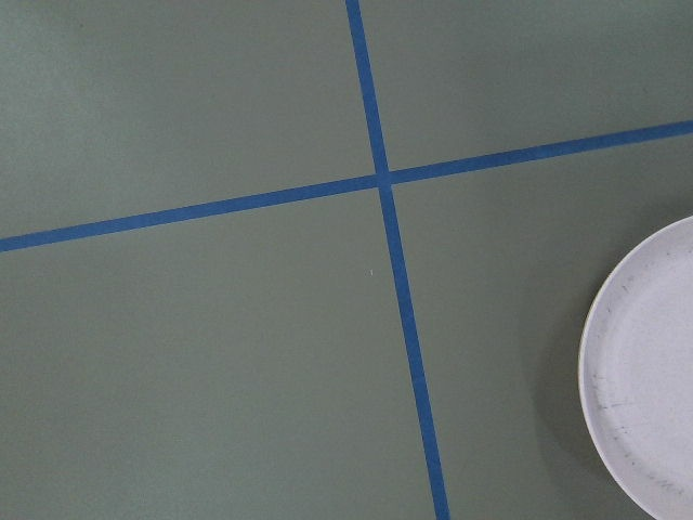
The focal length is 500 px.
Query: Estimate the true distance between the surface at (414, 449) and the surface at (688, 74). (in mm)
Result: around 347 millimetres
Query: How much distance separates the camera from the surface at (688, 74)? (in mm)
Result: around 376 millimetres
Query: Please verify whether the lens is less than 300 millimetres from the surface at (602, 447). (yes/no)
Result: no
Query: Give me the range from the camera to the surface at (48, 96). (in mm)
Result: around 382 millimetres
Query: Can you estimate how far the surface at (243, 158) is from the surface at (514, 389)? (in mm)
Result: around 264 millimetres
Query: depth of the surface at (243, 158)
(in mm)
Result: around 378 millimetres
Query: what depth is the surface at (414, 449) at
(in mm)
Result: around 367 millimetres
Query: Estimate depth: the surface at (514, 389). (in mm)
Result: around 368 millimetres
